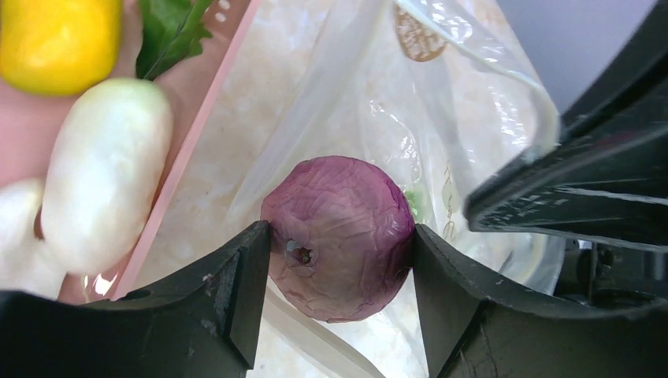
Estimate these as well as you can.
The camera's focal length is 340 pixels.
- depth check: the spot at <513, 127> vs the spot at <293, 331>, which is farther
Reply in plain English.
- Of the spot at <513, 127> and the spot at <293, 331>, the one with the larger depth is the spot at <513, 127>.
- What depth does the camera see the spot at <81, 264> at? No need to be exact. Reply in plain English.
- The camera sees the spot at <81, 264> at a depth of 19 centimeters.
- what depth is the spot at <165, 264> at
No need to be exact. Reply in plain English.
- The camera's distance to the spot at <165, 264> comes out to 25 centimeters.
